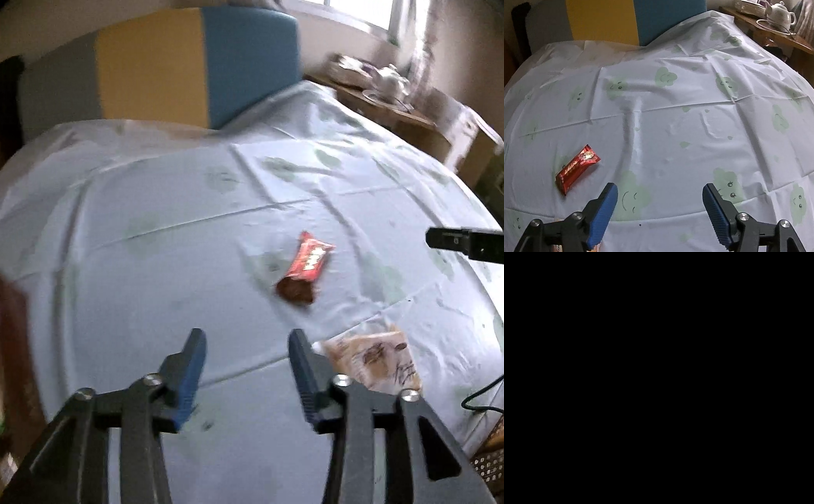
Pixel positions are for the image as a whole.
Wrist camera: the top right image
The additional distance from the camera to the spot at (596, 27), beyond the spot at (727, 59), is 14 in.
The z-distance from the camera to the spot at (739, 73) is 12 in.
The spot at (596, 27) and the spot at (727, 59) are 28 in apart.
